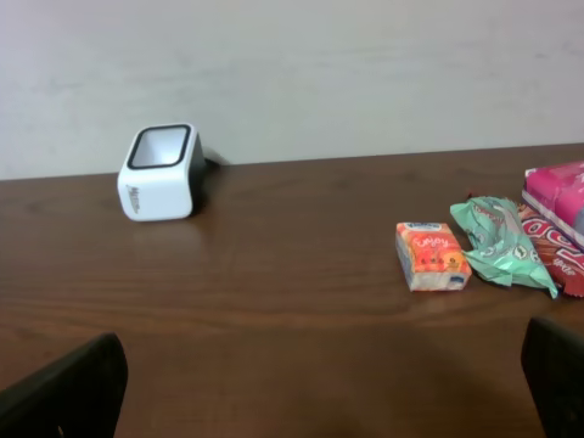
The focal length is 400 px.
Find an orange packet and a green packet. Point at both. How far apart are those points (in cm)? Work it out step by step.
Orange packet: pixel (437, 271), depth ≈ 33.6 cm
Green packet: pixel (505, 262), depth ≈ 33.2 cm
Offset across the image ≈ 5.7 cm
Depth offset = 33.6 − 33.2 = 0.4 cm
Total distance = √(offset across the image² + depth offset²) = √(5.7² + 0.4²) = 5.7 cm
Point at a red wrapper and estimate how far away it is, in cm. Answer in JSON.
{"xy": [573, 269], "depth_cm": 32.5}
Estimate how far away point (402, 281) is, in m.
0.364
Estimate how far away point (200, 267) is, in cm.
40.9
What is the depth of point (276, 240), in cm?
43.9
